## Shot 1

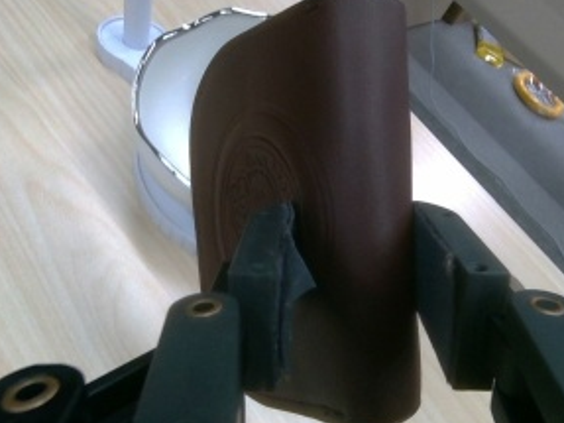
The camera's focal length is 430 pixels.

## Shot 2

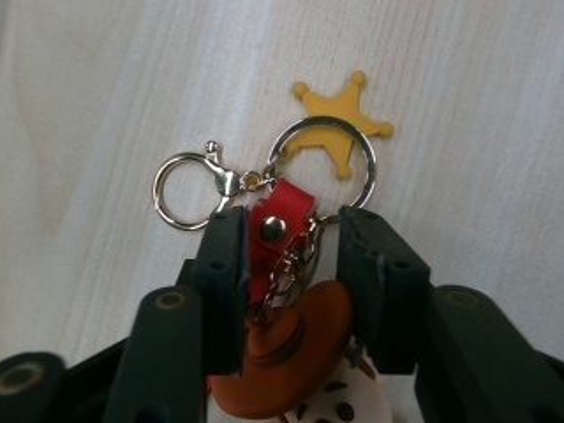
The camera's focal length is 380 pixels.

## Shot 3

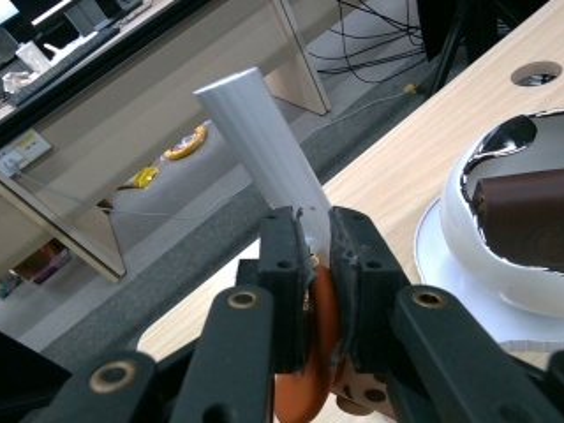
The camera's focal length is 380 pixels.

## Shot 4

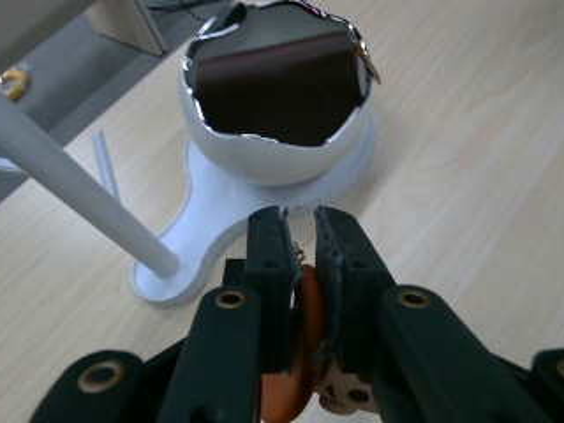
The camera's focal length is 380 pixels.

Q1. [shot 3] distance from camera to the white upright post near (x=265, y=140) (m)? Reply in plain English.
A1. Approximately 0.118 meters.

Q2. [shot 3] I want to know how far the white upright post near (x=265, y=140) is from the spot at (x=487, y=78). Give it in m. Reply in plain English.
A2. It comes to 0.463 meters.

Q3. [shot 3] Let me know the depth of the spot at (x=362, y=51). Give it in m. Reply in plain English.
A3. The depth is 2.086 meters.

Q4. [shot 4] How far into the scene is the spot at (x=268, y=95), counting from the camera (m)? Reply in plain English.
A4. Roughly 0.243 meters.

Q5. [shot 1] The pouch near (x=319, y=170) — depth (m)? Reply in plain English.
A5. Around 0.090 meters.

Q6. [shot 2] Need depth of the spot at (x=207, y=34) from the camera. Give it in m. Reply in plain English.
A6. The spot at (x=207, y=34) sits about 0.111 meters away.

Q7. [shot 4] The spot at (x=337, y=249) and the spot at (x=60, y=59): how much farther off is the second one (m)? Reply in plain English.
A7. Depth difference is 1.882 meters.

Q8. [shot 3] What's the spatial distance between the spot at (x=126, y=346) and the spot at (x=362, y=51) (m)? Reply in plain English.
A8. Around 1.839 meters, point to point.

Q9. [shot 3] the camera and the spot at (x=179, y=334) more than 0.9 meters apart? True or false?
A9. false

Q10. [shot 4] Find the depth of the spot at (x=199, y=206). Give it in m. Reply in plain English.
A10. Approximately 0.307 meters.

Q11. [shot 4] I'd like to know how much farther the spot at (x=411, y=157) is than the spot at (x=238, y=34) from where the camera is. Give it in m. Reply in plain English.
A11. It's 0.055 meters deeper.

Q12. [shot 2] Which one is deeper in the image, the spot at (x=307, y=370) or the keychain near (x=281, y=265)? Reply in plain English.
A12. The keychain near (x=281, y=265) is deeper.

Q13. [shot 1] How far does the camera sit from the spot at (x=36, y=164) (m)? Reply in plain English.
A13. 0.287 meters, roughly.

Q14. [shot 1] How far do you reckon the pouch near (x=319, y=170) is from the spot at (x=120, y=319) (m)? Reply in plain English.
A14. Best guess: 0.204 meters.

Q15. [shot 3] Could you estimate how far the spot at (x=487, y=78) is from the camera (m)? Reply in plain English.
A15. Roughly 0.472 meters from the viewpoint.

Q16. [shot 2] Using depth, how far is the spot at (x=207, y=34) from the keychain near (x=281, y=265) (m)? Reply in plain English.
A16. 0.071 meters or so.

